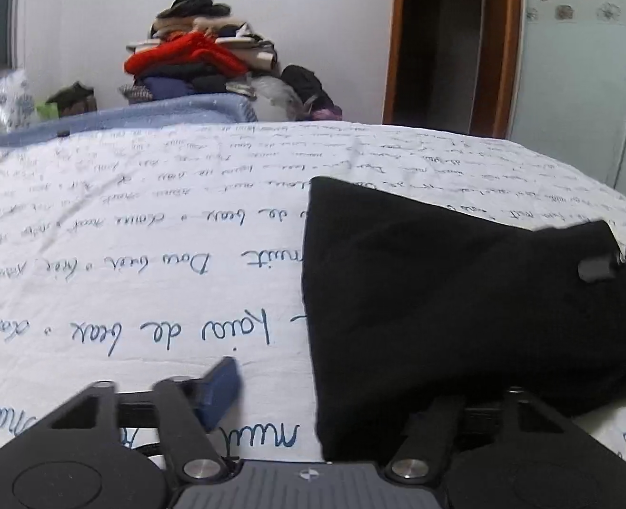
> Quick one: depth of point (54,33)? Use m. No need to be exact. Answer in a sentence.
Point (54,33) sits about 1.8 m away.
> What's the range from the camera to point (48,264)? Use m. No need to be exact. Tell me briefly.
Approximately 0.2 m.
> Give me the depth of point (72,33). Use m. No need to be exact. Answer in a sentence.
I'd estimate 1.9 m.
> Distance of point (529,54) from camera < 0.5 m? Yes or no?
no
> For this photo, is point (373,22) or point (246,246) closer to the camera? Answer in a sentence.
Point (246,246) is in front.
> Tell me the distance from the viewpoint to point (248,87). Use m. No need to be exact. Tell me briefly.
Somewhere near 1.8 m.
